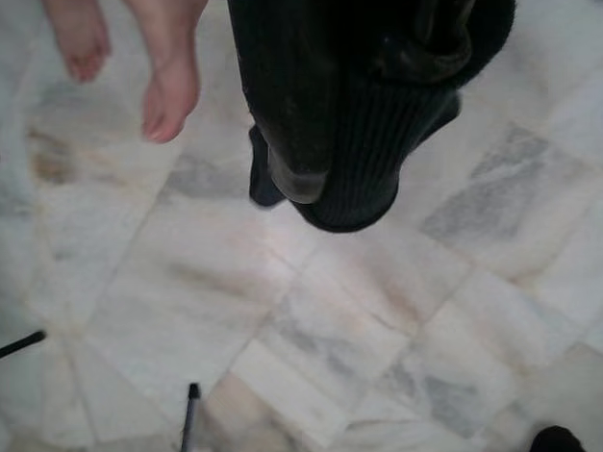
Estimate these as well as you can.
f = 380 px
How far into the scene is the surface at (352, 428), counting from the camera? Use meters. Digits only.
0.855
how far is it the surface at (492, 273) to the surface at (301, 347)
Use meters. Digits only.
0.405
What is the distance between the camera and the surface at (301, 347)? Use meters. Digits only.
0.806
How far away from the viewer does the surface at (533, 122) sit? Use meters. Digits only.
0.652
